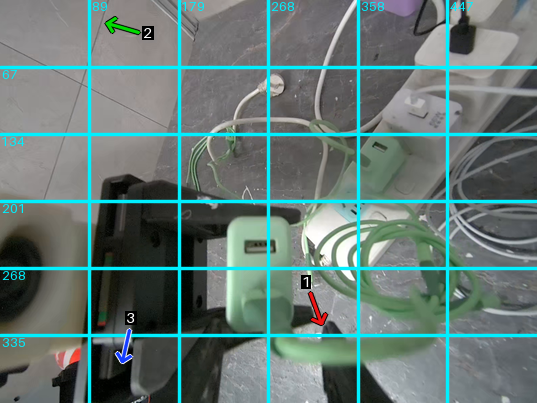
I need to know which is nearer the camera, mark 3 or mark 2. Mark 3.
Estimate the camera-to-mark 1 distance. 0.267 metres.
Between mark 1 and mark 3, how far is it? 0.217 metres.
